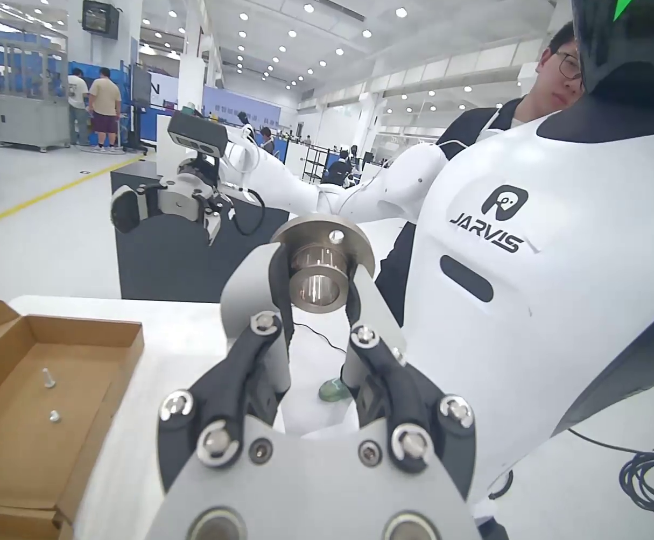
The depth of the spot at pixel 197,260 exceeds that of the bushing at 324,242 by 3.6 feet.
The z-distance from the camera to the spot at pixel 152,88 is 17.2 feet.
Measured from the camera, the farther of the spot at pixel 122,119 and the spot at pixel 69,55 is the spot at pixel 122,119.
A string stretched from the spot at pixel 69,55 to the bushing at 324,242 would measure 22.4 feet.
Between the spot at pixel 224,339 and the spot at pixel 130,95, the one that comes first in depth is the spot at pixel 224,339.
